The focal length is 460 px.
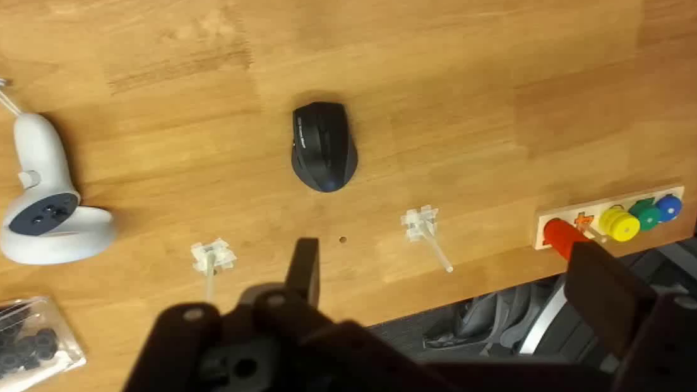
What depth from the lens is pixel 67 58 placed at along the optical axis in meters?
0.420

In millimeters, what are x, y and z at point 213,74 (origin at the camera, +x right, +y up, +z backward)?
(-131, 118, -451)

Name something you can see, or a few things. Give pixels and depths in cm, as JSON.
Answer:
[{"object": "white-and-grey controller", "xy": [43, 193], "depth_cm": 42.9}]

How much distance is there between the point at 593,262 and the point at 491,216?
0.469 metres

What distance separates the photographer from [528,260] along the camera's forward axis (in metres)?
0.648

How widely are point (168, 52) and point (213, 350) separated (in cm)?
39.7

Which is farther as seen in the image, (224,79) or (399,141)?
(399,141)

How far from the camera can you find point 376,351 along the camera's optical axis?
0.291 feet

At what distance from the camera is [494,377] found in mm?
90

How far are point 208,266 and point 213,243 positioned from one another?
0.026 m

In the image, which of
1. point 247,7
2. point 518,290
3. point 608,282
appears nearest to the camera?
point 608,282

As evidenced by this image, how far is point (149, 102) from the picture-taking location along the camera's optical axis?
0.452 metres

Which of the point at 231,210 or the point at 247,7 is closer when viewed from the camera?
the point at 247,7

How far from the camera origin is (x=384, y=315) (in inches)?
25.19

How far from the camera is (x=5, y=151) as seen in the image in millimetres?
446

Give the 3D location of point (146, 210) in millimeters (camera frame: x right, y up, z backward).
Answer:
(-217, -16, -501)

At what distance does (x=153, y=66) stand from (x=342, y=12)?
185mm

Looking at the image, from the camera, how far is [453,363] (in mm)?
95
